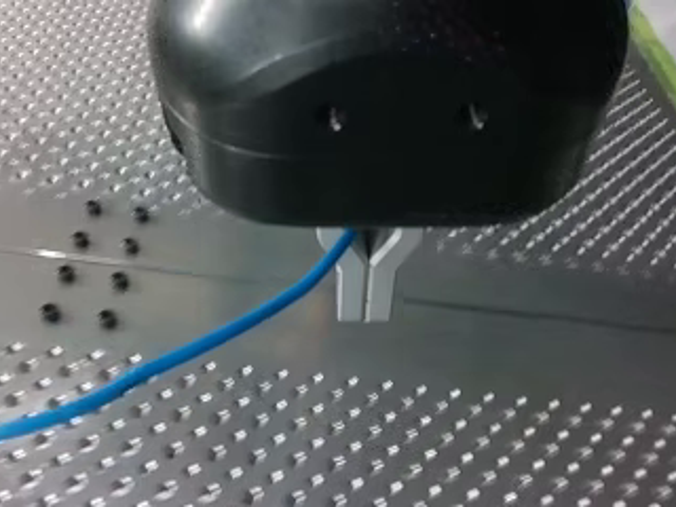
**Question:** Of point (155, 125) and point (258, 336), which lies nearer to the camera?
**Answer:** Point (258, 336)

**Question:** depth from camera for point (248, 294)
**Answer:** 38.8 centimeters

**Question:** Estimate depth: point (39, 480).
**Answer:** 28.3 centimeters

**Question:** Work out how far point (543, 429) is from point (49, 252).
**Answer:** 30.6 centimeters

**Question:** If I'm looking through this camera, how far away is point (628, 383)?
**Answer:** 40.0 centimeters

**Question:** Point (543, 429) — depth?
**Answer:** 36.1 centimeters

